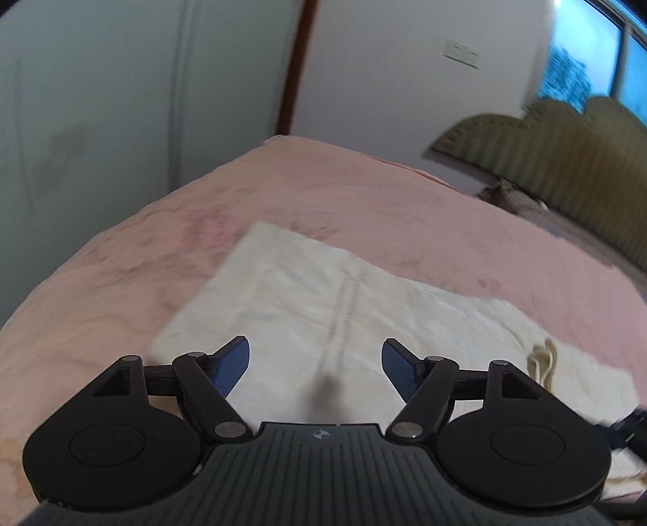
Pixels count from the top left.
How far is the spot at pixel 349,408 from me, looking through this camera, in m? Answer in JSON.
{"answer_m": 0.187}
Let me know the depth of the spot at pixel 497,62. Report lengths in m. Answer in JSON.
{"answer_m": 0.953}
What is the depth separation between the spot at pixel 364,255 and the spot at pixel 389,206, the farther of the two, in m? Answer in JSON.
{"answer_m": 0.123}
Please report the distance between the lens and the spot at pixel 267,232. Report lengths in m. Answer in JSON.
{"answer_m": 0.309}
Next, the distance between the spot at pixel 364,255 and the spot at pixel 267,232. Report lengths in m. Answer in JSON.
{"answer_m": 0.106}
